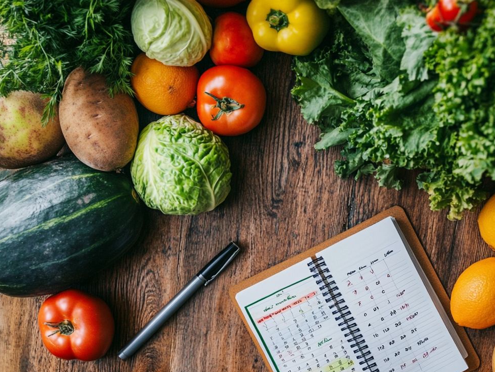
How long does the potato @ [98, 121] measure from end to end, in m? Roughly is fine.
=> It's about 0.09 meters long.
Range to the lined notepad page @ [395, 310], in m? Roughly is fine.
=> Estimated at 0.59 meters.
How wide is the potato @ [98, 121] from the gripper's point of view, in m? Roughly is fine.
=> My estimate is 0.06 meters.
